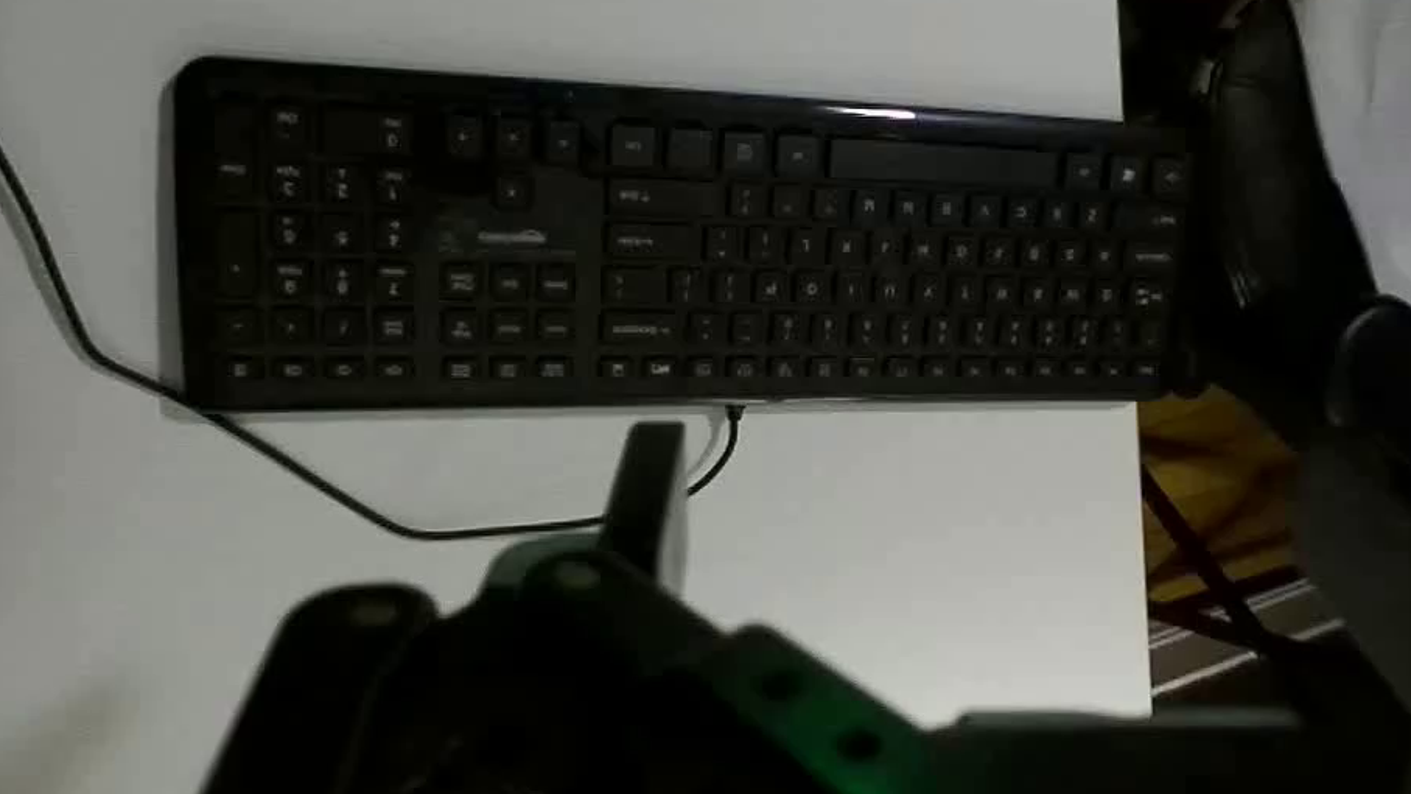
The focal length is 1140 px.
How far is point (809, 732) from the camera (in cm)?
8.5
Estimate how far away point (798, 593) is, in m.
0.578
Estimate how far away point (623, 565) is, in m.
0.118
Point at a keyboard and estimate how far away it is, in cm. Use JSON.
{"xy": [469, 240], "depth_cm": 46.4}
